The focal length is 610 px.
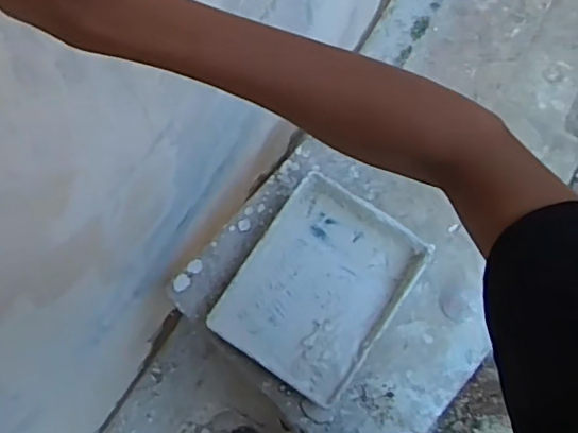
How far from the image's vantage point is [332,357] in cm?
114.3

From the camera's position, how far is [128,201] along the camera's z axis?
907mm

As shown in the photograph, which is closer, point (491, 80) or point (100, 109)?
point (100, 109)

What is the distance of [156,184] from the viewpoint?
0.980 metres

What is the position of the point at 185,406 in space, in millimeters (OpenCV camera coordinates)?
(-283, 521, 1661)

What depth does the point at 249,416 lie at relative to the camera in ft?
5.431

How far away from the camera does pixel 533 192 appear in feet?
1.211

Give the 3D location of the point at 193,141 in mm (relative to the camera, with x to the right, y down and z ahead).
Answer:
(-163, -128, 1040)

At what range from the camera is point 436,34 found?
6.410 feet

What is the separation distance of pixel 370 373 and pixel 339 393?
74mm

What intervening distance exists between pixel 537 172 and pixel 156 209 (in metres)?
0.748

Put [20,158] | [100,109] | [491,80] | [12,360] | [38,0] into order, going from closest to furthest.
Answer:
[38,0], [20,158], [100,109], [12,360], [491,80]

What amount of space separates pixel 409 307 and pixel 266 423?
25.92 inches

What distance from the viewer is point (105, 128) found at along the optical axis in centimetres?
74.5

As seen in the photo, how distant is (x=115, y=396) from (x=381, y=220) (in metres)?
0.860

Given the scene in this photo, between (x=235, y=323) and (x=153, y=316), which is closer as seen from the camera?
(x=235, y=323)

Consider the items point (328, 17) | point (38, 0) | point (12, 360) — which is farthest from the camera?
point (328, 17)

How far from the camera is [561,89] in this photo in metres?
1.941

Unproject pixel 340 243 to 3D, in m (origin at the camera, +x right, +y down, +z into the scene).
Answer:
(0.103, 0.054, 1.212)

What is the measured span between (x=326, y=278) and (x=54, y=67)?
0.720 metres

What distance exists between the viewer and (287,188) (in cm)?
122.4

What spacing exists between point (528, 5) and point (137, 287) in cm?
161.4
